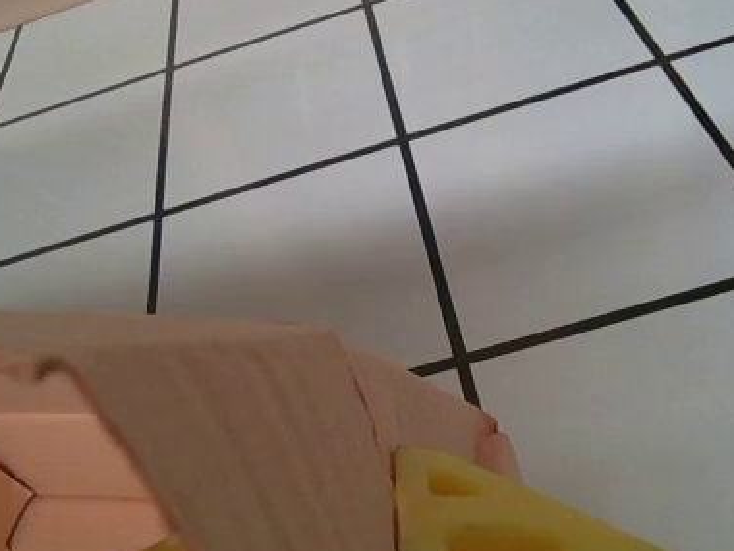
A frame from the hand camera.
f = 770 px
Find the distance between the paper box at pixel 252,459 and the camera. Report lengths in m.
0.057

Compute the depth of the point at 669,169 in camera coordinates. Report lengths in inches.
9.6

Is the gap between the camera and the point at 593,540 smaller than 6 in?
Yes

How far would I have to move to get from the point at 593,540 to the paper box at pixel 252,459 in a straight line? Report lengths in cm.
3.4

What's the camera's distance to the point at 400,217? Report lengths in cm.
26.2

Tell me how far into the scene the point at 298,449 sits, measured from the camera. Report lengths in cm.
6.4

